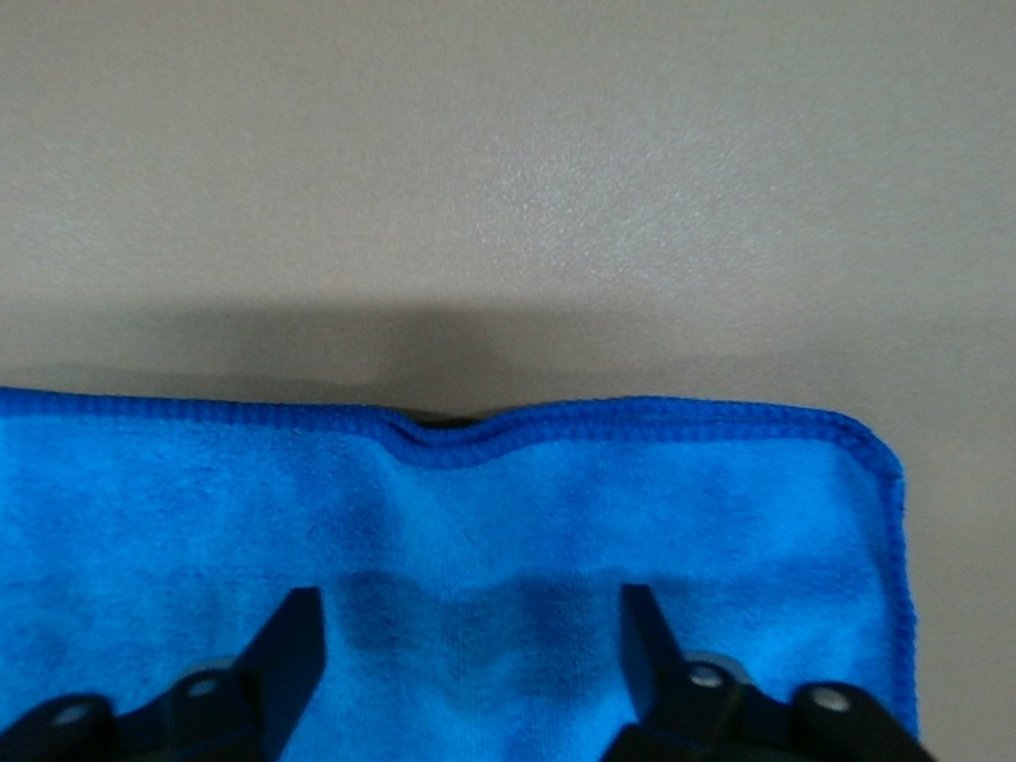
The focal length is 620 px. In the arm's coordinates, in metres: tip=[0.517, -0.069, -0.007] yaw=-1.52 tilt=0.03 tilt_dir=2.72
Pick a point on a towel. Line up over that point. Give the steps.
Towel: pixel (470, 554)
Where the gripper would land: (471, 607)
Gap right in the image ≈ 0.001 m
Gap up in the image ≈ 0.019 m
Image right, in the arm's axes = (cos(yaw), sin(yaw)) = (cos(-1.52), sin(-1.52)) = (0.051, -0.999)
Image up, in the arm's axes = (-sin(yaw), cos(yaw)) = (0.999, 0.051)
Move = gap right × image right + gap up × image up = 0.001 × (0.051, -0.999) + 0.019 × (0.999, 0.051) = (0.019, 0.000) m
Target = tip + move = (0.517, -0.069) + (0.019, 0.000) = (0.536, -0.069) m
Length of the move = √(0.019² + 0.000²) = 0.019 m
Lined up already (within 0.02 m)? 0.019 < 0.02, so yes
